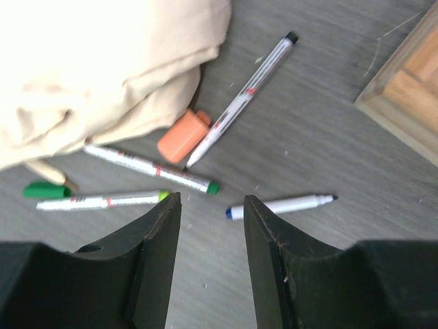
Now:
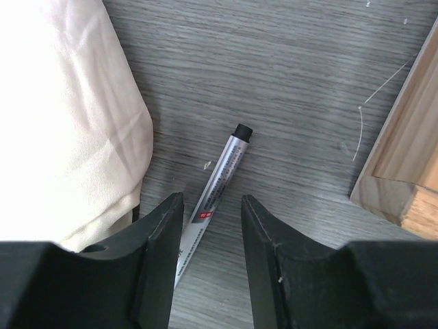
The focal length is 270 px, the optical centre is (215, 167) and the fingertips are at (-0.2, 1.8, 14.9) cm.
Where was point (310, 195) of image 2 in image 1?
[327, 95]
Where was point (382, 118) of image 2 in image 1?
[393, 49]
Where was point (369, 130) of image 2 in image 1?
[381, 56]
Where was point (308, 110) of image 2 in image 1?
[341, 33]
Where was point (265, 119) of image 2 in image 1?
[309, 34]
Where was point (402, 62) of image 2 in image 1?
[419, 10]
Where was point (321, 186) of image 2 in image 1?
[336, 90]
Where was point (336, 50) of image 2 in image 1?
out of view
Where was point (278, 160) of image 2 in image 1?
[310, 66]
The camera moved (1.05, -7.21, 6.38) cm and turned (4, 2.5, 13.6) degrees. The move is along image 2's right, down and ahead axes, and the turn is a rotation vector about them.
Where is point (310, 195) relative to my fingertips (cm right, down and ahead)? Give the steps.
Same point in image 1: (327, 95)
Lens distortion: small
With the camera's turn undone = (327, 95) rotated by (-4, -2.5, -13.6) degrees = (295, 94)
Shift in y = 94 - 195 = -101 px
Pixels from centre = 94 - 167 = -73 px
Depth = (focal length * move down - pixels from centre * move ahead) / shift = (270 * (-7.21) - (-73) * 6.38) / (-101) = (-1946.7 - (-465.74)) / (-101) = -1480.96 / (-101) = 14.7 cm
Right of the camera = (x - centre x) * depth / focal length = (310 - 215) * 14.7 / 270 = 5.2 cm
Down from the camera = (y - centre y) * depth / focal length = (195 - 167) * 14.7 / 270 = 1.5 cm
Offset = (right, down, depth) - fingertips = (5.2, 1.5, 14.7) - (-0.2, 1.8, 14.9) = (5.4, -0.3, -0.2) cm
Would closing now pinch that exact spot? no
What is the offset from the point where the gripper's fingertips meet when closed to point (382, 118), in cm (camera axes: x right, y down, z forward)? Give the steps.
Same point in image 1: (393, 49)
Lens distortion: small
With the camera's turn undone = (393, 49) rotated by (-4, -2.5, -13.6) degrees = (343, 39)
Shift in y = 39 - 118 = -79 px
Pixels from centre = 39 - 167 = -128 px
Depth = (focal length * move down - pixels from centre * move ahead) / shift = (270 * (-7.21) - (-128) * 6.38) / (-79) = (-1946.7 - (-816.64)) / (-79) = -1130.06 / (-79) = 14.3 cm
Right of the camera: about 9.0 cm
Down from the camera: about -2.6 cm
Offset = (right, down, depth) - fingertips = (9.0, -2.6, 14.3) - (-0.2, 1.8, 14.9) = (9.2, -4.4, -0.6) cm
Would closing now pinch that exact spot? no
